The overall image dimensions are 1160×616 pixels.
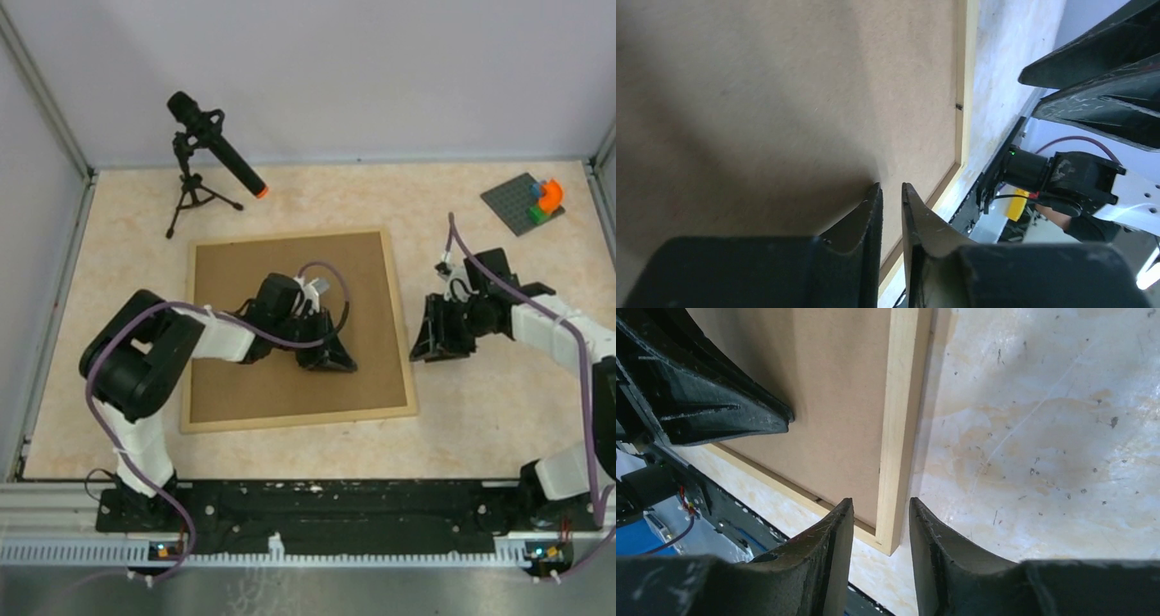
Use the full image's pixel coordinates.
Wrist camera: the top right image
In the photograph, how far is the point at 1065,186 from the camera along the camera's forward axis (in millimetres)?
381

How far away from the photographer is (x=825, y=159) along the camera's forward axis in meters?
0.121

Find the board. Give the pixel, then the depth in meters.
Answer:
(775, 96), 0.092 meters

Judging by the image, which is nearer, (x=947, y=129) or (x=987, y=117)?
(x=947, y=129)

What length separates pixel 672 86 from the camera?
0.223 ft

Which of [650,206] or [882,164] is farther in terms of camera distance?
[882,164]

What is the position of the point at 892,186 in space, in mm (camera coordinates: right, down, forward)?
(0, 20, 173)

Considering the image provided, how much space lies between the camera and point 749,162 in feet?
0.302

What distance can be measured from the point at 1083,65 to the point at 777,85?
0.199 m

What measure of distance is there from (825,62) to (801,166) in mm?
42

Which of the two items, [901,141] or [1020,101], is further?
[1020,101]

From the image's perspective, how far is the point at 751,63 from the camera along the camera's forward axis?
82mm

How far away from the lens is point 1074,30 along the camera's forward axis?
556mm

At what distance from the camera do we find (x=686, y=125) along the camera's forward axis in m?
0.073

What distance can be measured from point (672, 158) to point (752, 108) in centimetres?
2.6

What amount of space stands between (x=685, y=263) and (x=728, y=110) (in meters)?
0.061

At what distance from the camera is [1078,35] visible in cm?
55.8

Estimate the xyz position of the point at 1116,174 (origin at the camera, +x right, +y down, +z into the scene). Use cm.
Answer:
(30.4, 2.7, 37.2)
